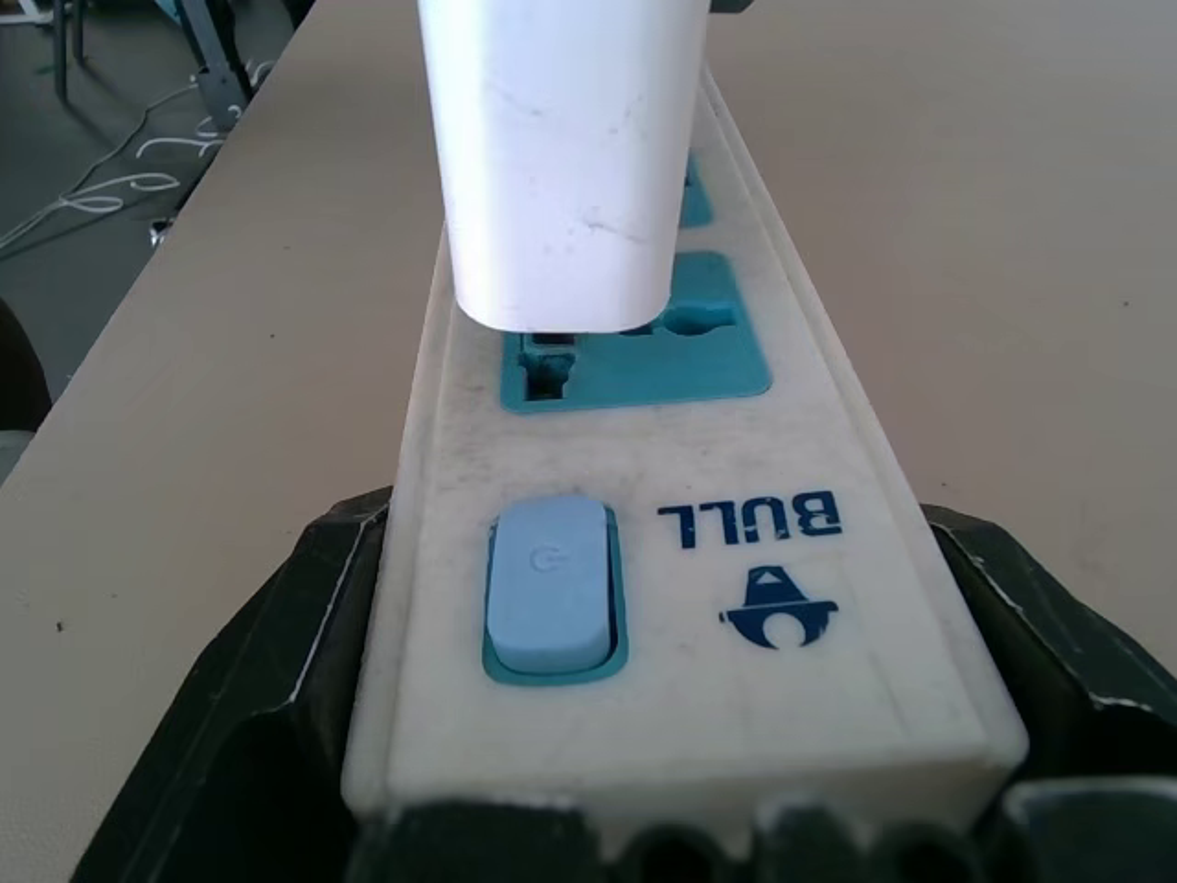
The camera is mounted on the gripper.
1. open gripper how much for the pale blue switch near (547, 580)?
11mm
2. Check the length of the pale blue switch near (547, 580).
17mm
